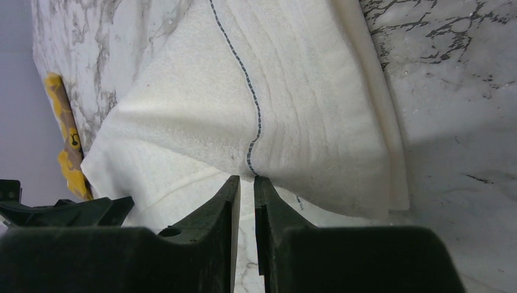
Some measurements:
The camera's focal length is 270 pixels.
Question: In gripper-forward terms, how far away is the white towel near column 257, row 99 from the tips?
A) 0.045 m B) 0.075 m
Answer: A

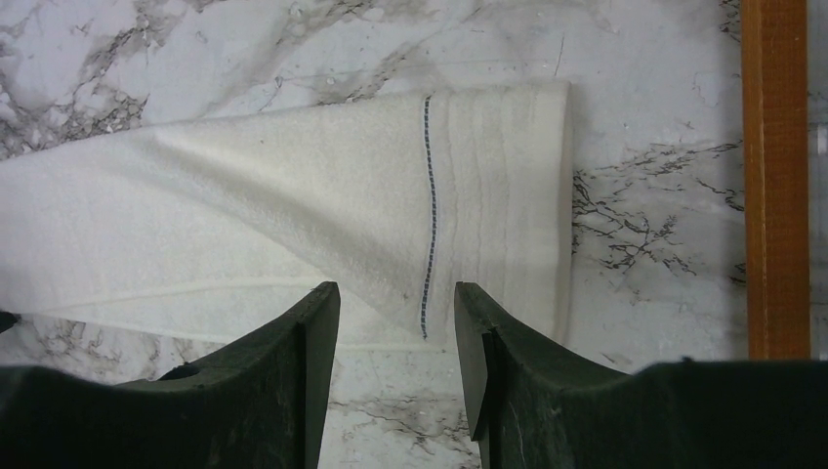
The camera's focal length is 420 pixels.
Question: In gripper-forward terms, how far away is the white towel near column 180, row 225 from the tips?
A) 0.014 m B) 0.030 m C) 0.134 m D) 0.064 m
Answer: C

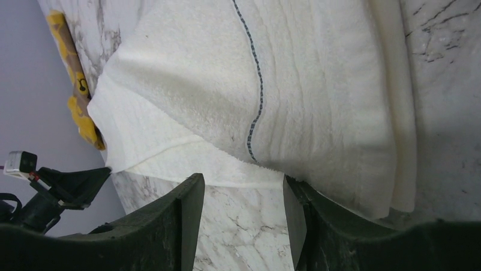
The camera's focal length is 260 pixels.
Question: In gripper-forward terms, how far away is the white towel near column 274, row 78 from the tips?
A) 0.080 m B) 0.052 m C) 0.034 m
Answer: C

